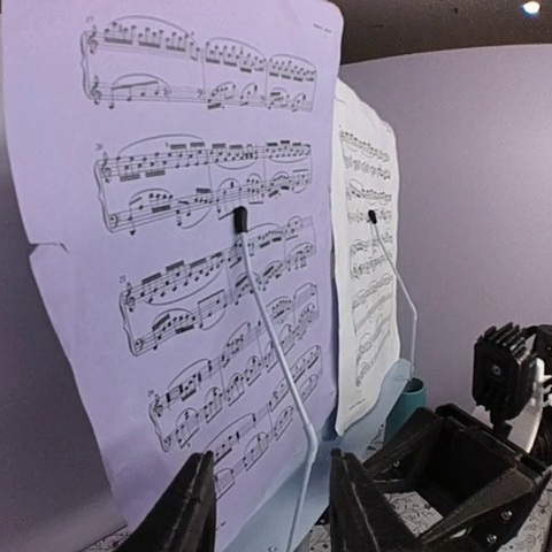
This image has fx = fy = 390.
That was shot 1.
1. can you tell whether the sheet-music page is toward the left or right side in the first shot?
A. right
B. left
A
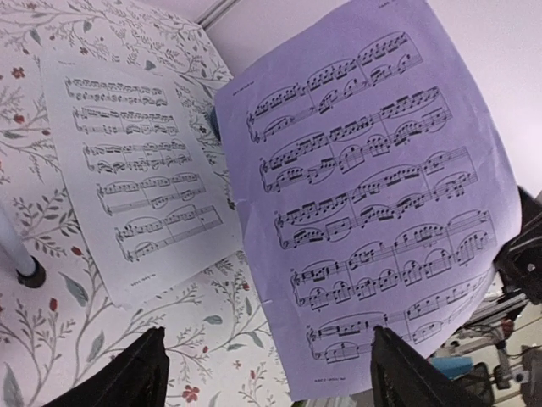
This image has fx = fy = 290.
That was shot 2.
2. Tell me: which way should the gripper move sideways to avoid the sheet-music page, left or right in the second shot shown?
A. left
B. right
B
